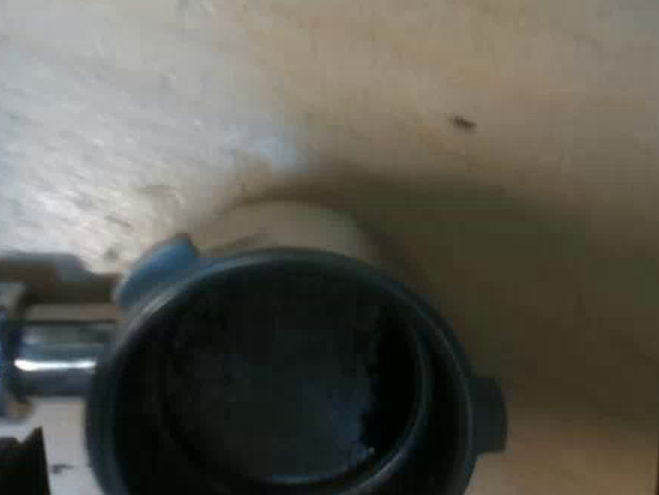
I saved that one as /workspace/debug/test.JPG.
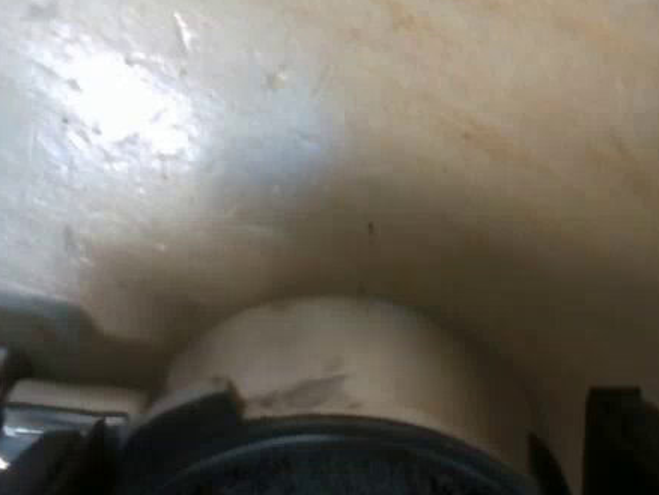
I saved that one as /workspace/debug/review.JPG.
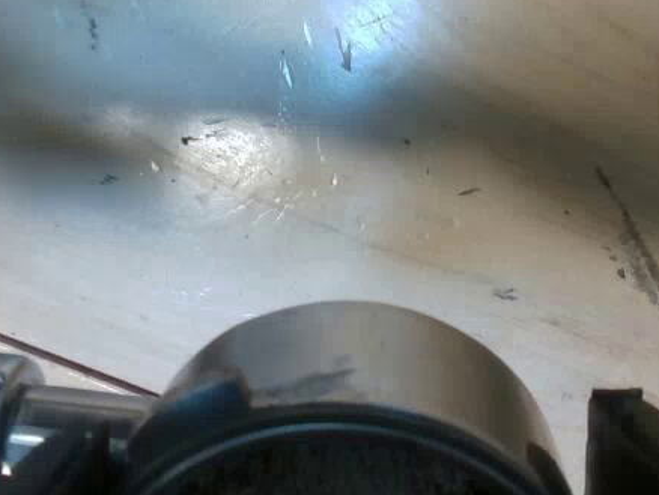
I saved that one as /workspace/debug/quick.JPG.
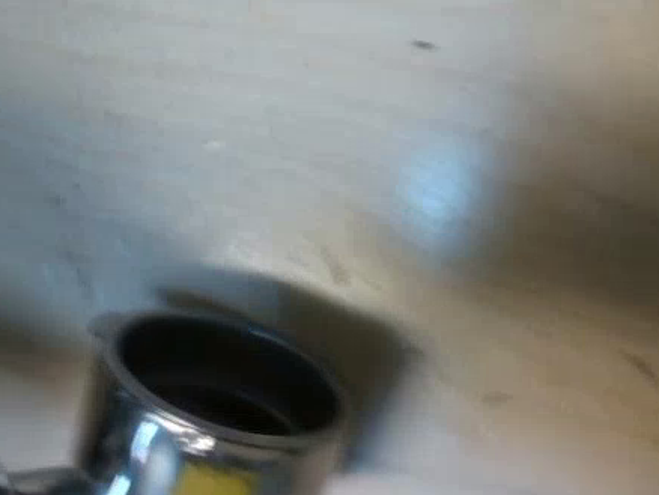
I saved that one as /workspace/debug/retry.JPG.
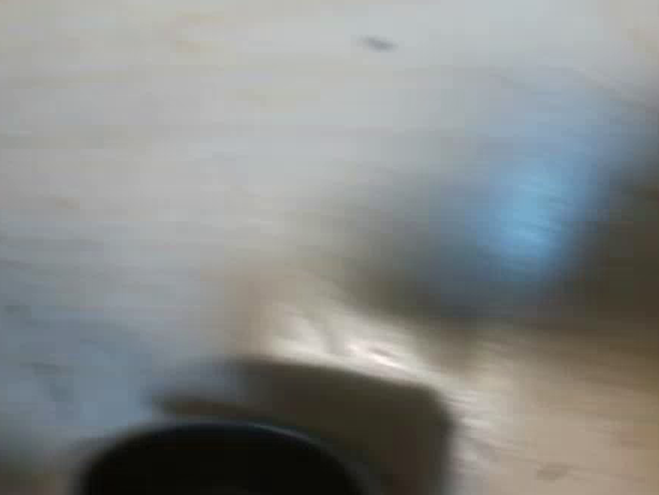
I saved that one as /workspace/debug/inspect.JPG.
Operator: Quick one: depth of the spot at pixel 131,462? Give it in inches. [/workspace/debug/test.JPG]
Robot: 5.8 inches
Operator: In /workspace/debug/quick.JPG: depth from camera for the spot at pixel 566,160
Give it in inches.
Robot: 9.5 inches
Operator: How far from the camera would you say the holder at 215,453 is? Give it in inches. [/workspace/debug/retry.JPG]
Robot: 6.9 inches
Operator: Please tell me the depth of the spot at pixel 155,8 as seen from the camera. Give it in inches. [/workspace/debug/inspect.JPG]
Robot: 7.4 inches
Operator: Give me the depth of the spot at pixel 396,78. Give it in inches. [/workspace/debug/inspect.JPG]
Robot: 6.7 inches
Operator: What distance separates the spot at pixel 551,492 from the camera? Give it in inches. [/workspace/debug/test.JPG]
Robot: 7.0 inches
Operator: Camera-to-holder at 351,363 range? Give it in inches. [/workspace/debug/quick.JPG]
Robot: 3.9 inches
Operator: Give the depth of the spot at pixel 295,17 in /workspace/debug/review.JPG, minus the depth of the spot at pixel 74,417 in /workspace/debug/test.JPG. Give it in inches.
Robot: -2.7 inches
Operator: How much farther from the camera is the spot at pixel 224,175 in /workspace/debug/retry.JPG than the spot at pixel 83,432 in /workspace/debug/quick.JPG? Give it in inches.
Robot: 5.6 inches
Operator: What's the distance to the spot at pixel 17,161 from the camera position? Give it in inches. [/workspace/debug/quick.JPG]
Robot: 10.5 inches
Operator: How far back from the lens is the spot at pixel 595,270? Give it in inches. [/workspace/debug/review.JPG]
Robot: 4.7 inches
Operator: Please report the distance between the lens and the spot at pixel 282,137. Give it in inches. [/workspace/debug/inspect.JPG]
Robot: 7.1 inches
